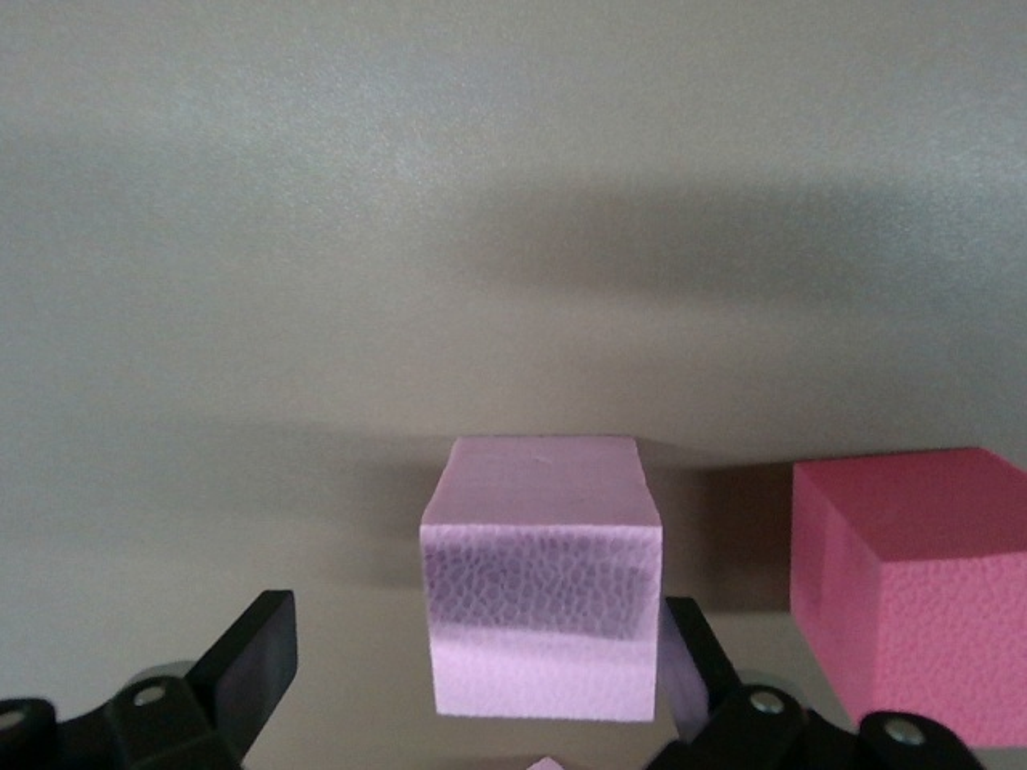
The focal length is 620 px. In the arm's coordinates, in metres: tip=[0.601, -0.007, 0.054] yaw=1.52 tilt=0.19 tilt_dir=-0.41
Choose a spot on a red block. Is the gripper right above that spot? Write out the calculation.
Red block: at (915, 586)
Spot straight below the gripper: (479, 626)
Gap right in the image ≈ 0.109 m
Gap up in the image ≈ 0.015 m
Image right, in the arm's axes = (cos(yaw), sin(yaw)) = (cos(1.52), sin(1.52)) = (0.051, 0.999)
Image up, in the arm's axes = (-sin(yaw), cos(yaw)) = (-0.999, 0.051)
Move = gap right × image right + gap up × image up = 0.109 × (0.051, 0.999) + 0.015 × (-0.999, 0.051) = (-0.009, 0.110) m
Goal = tip + move = (0.601, -0.007) + (-0.009, 0.110) = (0.592, 0.103) m
Length of the move = √((-0.009)² + 0.110²) = 0.110 m
Lined up (within 0.02 m)? 0.110 ≥ 0.02, so no
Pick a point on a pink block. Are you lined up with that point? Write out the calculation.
Pink block: at (544, 579)
Spot straight below the gripper: (479, 626)
Gap right in the image ≈ 0.017 m
Gap up in the image ≈ 0.019 m
Image right, in the arm's axes = (cos(yaw), sin(yaw)) = (cos(1.52), sin(1.52)) = (0.051, 0.999)
Image up, in the arm's axes = (-sin(yaw), cos(yaw)) = (-0.999, 0.051)
Move = gap right × image right + gap up × image up = 0.017 × (0.051, 0.999) + 0.019 × (-0.999, 0.051) = (-0.018, 0.018) m
Goal = tip + move = (0.601, -0.007) + (-0.018, 0.018) = (0.583, 0.011) m
Length of the move = √((-0.018)² + 0.018²) = 0.025 m
Lined up (within 0.02 m)? 0.025 ≥ 0.02, so no
